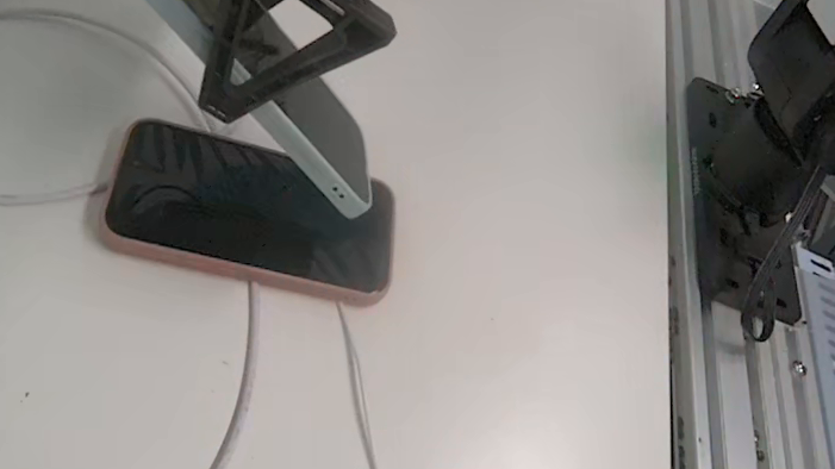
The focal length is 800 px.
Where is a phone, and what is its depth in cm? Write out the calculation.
Pixel: (215, 205)
Edges: (113, 180), (391, 243)
Size in pixels = sqrt((391 - 113)^2 + (243 - 180)^2) = 285 px
Actual size: about 14.7 cm
Distance from the camera = focal length * actual size / size in pixels = 800 * 14.7 / 285 = 41.3 cm
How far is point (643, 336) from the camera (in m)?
0.481
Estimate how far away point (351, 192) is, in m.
0.374
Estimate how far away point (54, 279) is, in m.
0.376
